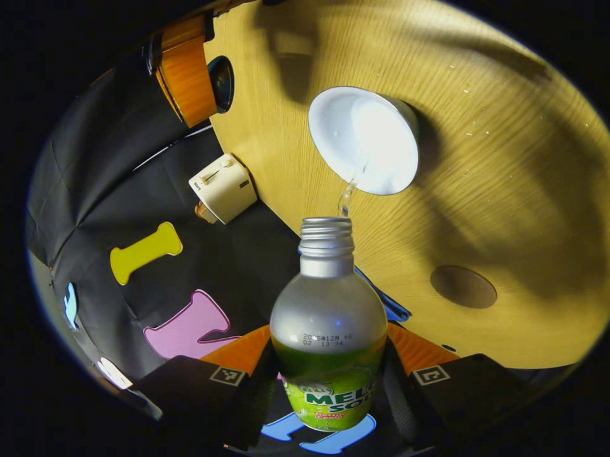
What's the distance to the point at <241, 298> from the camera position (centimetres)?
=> 52.2cm.
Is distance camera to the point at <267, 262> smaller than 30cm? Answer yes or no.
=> No.
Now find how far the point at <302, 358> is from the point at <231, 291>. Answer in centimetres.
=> 51.6cm.
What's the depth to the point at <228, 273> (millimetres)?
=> 561mm.
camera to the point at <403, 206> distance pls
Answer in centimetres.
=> 23.2cm.
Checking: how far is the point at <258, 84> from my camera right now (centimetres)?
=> 23.1cm.
